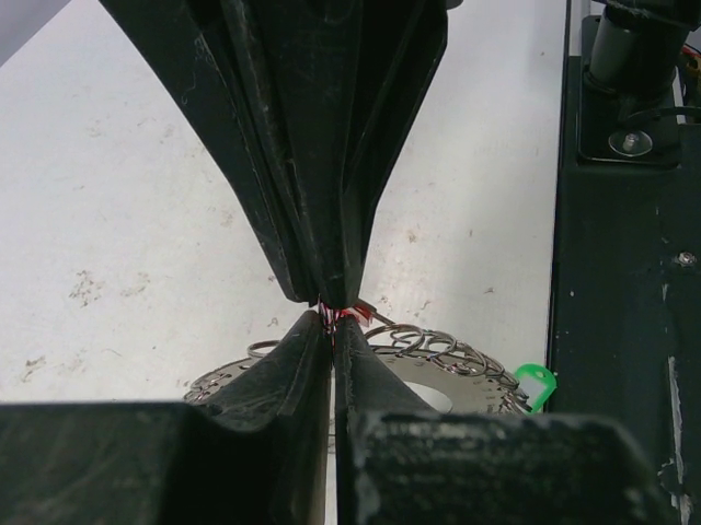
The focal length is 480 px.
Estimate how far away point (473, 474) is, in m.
0.030
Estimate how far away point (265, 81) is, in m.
0.082
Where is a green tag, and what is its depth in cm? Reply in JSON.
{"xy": [536, 377], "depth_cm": 27.5}
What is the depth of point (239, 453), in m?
0.045
